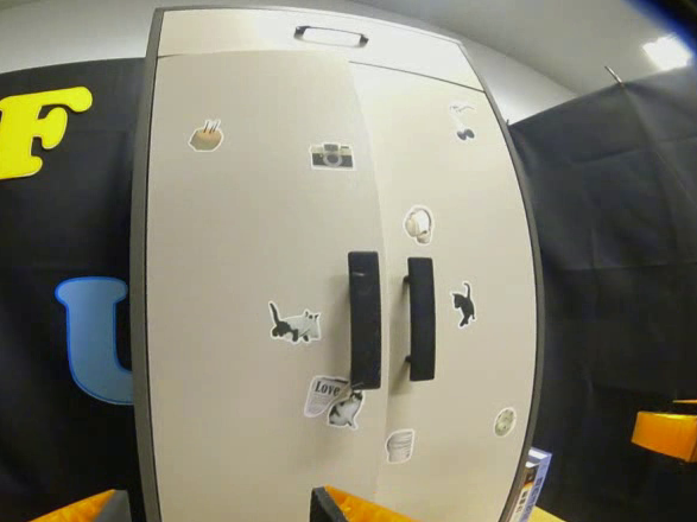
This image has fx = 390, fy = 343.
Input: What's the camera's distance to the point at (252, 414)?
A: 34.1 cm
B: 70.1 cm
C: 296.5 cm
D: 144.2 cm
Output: A
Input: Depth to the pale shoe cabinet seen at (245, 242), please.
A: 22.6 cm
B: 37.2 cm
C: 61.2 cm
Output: B
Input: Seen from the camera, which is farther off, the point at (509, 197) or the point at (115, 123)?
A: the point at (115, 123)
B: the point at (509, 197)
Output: A
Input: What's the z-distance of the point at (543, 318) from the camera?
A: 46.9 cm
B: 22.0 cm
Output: A
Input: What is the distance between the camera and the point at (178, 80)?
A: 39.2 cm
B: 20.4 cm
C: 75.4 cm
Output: A
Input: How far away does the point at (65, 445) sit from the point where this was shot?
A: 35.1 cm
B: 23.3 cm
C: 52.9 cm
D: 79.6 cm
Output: C
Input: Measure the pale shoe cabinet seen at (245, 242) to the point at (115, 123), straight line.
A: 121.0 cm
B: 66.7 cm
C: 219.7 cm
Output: B
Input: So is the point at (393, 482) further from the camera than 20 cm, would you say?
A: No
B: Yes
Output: B
